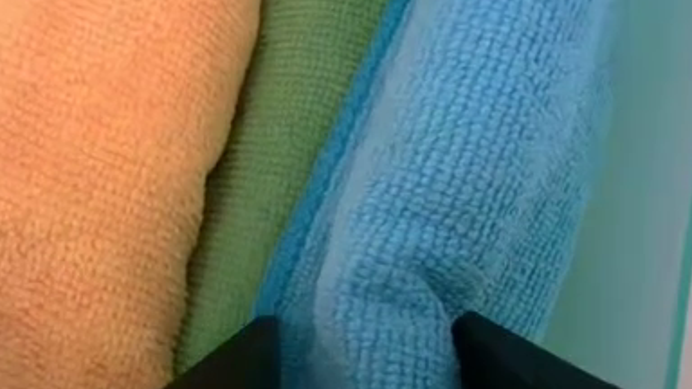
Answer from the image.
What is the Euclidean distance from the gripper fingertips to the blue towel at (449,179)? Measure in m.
0.034
